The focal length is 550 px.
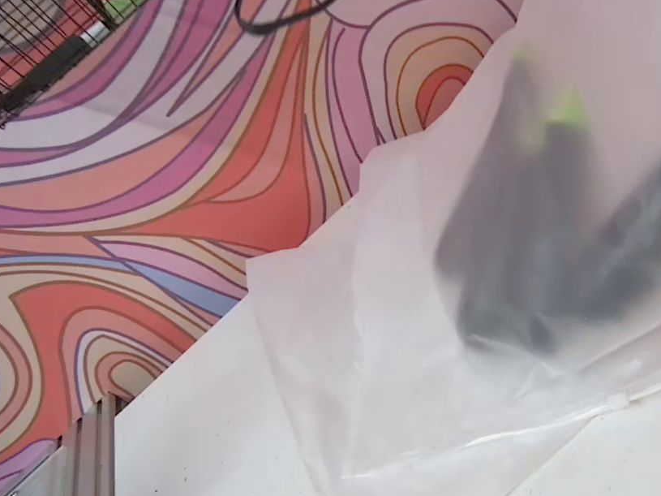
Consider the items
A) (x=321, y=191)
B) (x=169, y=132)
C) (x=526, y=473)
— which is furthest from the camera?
(x=321, y=191)

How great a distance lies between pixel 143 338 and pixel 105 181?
17.4 cm

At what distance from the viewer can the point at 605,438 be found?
0.280 meters

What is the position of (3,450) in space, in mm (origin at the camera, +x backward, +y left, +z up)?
(-714, 354, -219)

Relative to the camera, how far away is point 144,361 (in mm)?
722

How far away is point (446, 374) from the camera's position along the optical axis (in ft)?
1.285

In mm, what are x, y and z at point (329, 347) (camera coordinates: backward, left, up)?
(-485, -3, -82)

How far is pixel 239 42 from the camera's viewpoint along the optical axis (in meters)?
0.648

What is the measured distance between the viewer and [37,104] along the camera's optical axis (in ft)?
2.033

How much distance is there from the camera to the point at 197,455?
0.531 m

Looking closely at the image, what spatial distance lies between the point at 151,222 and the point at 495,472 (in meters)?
0.483

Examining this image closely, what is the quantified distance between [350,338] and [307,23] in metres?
0.350

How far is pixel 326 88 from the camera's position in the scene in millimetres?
682

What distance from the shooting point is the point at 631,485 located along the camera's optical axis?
253 millimetres

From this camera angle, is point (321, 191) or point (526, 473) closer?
point (526, 473)

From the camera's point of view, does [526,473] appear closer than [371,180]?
Yes

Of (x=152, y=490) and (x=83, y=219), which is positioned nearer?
(x=152, y=490)

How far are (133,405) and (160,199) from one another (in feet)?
0.704

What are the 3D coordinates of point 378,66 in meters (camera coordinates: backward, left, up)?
(-0.688, -0.065, 0.200)

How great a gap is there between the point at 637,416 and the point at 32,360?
25.09 inches

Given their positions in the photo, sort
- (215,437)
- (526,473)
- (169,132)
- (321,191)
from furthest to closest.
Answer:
(321,191), (169,132), (215,437), (526,473)

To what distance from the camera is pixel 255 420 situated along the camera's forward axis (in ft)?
1.672

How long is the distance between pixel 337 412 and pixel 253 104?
0.362m
